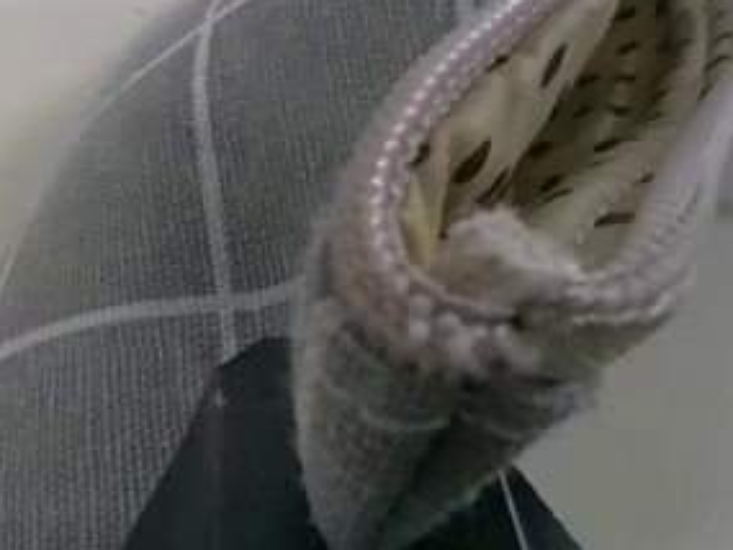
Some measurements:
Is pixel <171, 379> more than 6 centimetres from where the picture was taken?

yes

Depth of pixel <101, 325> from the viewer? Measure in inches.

4.2 inches

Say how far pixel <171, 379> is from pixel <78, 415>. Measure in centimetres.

1.0 centimetres

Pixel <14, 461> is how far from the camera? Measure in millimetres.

99 millimetres

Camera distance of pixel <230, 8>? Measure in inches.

5.3 inches

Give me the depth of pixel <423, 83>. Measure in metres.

0.070 metres

